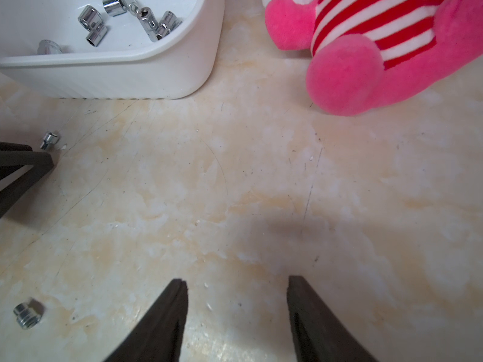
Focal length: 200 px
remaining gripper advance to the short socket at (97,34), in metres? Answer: Still 0.233 metres.
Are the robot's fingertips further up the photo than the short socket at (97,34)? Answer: No.
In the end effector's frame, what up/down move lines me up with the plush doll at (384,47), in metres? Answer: Shift 0.100 metres up.
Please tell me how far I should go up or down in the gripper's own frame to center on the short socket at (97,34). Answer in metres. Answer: Move the gripper 0.124 metres up.
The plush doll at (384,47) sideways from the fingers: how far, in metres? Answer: For the plush doll at (384,47): 0.092 metres right.
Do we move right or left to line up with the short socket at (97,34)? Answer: Left.
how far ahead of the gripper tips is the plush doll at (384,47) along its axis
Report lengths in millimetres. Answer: Still 83 millimetres.
